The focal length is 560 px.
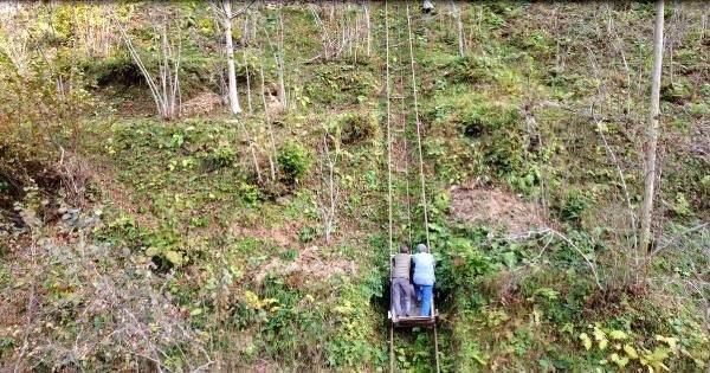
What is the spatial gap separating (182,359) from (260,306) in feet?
4.44

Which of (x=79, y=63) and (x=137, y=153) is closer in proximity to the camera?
(x=137, y=153)

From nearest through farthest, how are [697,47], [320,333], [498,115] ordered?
[320,333] < [498,115] < [697,47]

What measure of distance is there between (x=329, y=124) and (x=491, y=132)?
337 centimetres

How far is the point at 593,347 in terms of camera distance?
761 centimetres

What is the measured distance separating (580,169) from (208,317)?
727 centimetres

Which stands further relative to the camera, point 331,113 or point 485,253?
point 331,113

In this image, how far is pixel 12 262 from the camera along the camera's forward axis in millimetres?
8898

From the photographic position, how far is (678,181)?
10.2 meters

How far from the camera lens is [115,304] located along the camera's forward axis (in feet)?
21.4

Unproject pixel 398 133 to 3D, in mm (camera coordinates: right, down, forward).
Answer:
(950, -1171, 12242)

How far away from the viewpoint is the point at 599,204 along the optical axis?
9758 millimetres

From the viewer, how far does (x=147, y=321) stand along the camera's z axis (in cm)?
659

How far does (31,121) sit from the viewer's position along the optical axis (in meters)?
9.15

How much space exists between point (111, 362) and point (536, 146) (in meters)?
8.42

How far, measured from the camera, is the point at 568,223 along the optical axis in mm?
9586

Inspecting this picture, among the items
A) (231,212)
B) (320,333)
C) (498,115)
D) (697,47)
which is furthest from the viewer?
(697,47)

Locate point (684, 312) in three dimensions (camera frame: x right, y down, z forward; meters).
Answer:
(4.68, 1.78, 7.90)

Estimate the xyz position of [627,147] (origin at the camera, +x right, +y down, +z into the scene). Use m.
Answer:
(5.28, -0.76, 10.78)

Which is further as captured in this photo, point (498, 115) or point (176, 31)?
point (176, 31)

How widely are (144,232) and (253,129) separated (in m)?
3.13

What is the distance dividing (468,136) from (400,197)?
221 centimetres

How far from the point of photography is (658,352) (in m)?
7.33
